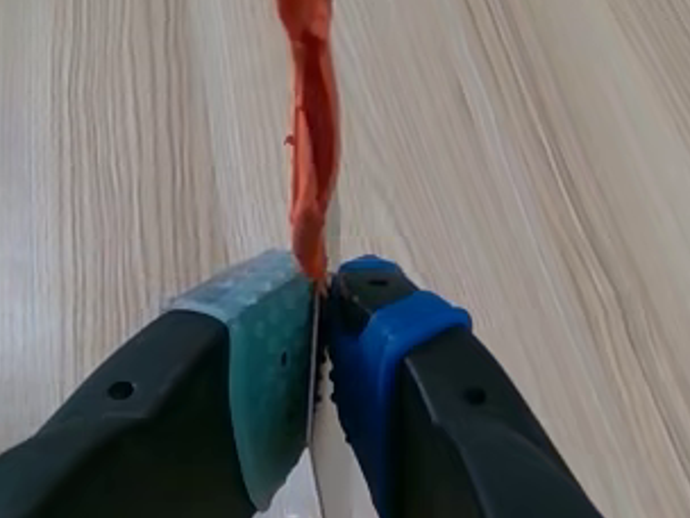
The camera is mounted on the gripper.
Pixel 232,130 is at a depth of 0.488 meters.
Pixel 634,403 is at a depth of 0.397 meters.
Pixel 536,326 is at a depth of 0.420 meters.
Pixel 119,269 is at a depth of 0.442 meters.
